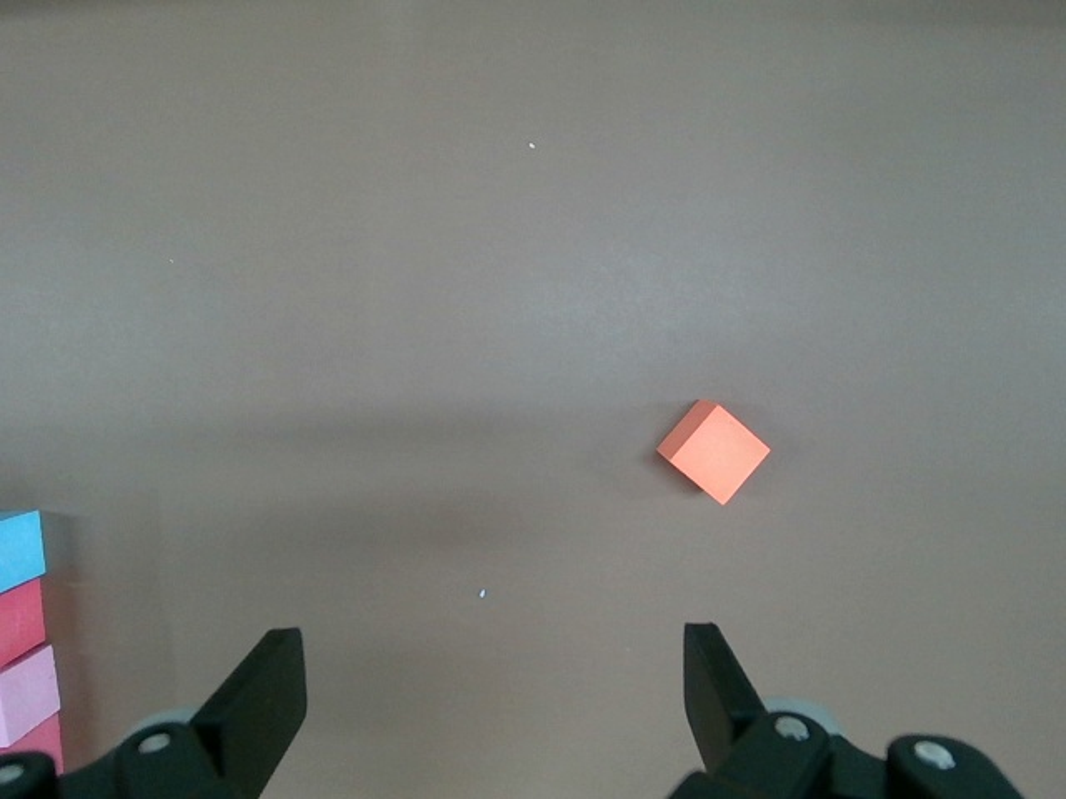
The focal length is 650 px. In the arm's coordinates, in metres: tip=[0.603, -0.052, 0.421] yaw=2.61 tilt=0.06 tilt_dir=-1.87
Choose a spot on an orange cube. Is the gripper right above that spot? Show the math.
Orange cube: pixel (708, 448)
Where the gripper would land: (527, 441)
Gap right in the picture ≈ 0.149 m
Gap up in the picture ≈ -0.001 m
Picture right, in the arm's axes = (cos(yaw), sin(yaw)) = (cos(2.61), sin(2.61)) = (-0.862, 0.507)
Picture up, in the arm's axes = (-sin(yaw), cos(yaw)) = (-0.507, -0.862)
Move = gap right × picture right + gap up × picture up = 0.149 × (-0.862, 0.507) + (-0.001) × (-0.507, -0.862) = (-0.128, 0.076) m
New position = tip + move = (0.603, -0.052) + (-0.128, 0.076) = (0.475, 0.024) m
Length of the move = √((-0.128)² + 0.076²) = 0.149 m
Lined up (within 0.02 m)? 0.149 ≥ 0.02, so no
